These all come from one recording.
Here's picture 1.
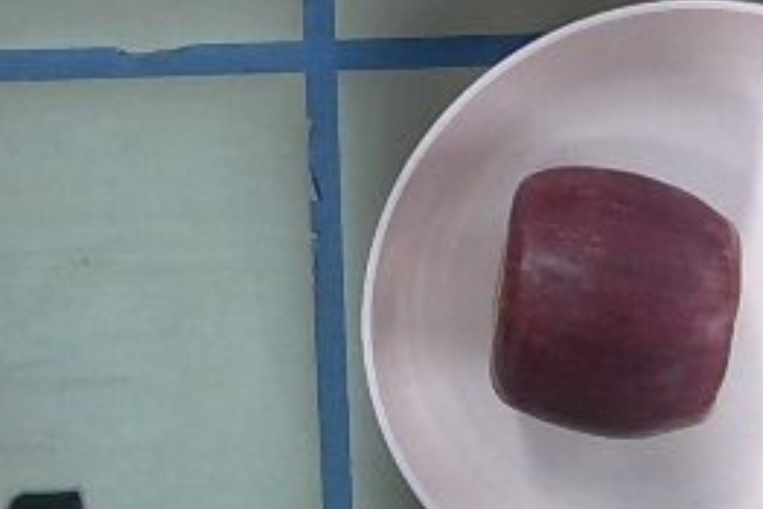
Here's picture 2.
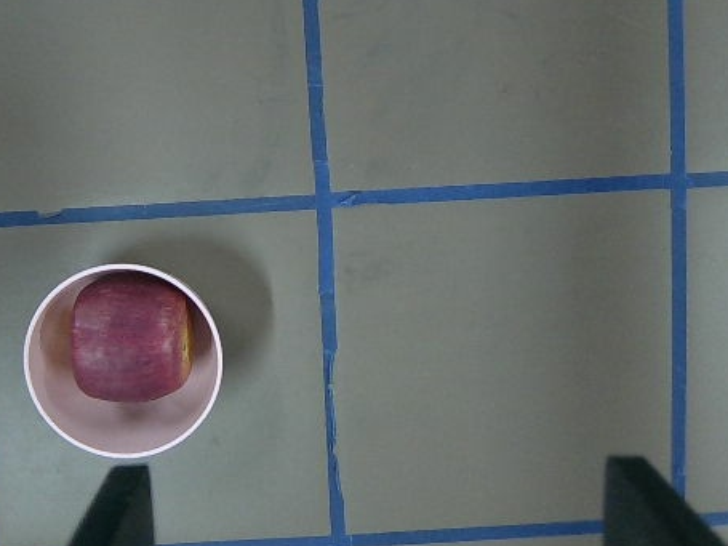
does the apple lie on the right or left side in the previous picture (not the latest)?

right

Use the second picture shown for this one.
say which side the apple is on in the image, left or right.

left

